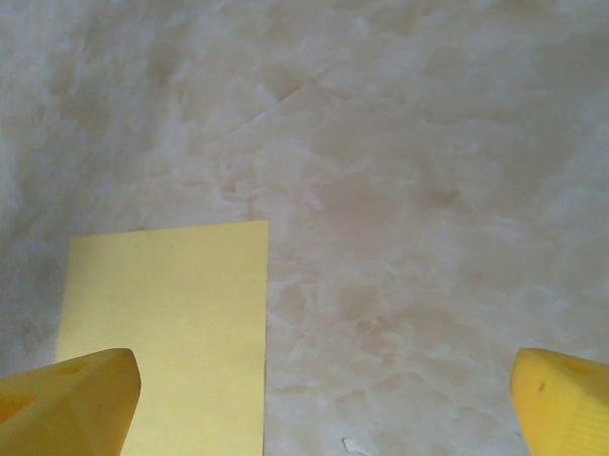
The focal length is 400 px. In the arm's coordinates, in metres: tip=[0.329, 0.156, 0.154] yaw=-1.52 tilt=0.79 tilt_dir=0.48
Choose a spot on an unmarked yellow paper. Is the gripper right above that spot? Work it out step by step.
Unmarked yellow paper: at (176, 296)
Where the gripper would land: (423, 340)
Error right in the image ≈ -0.175 m
Error up in the image ≈ 0.030 m
Image right, in the arm's axes = (cos(yaw), sin(yaw)) = (cos(-1.52), sin(-1.52)) = (0.051, -0.999)
Image up, in the arm's axes = (-sin(yaw), cos(yaw)) = (0.999, 0.051)
Move = error right × image right + error up × image up = -0.175 × (0.051, -0.999) + 0.030 × (0.999, 0.051) = (0.021, 0.176) m
Goal = tip + move = (0.329, 0.156) + (0.021, 0.176) = (0.350, 0.332) m
Distance to move = √(0.021² + 0.176²) = 0.177 m
Lined up (within 0.02 m)? 0.177 ≥ 0.02, so no
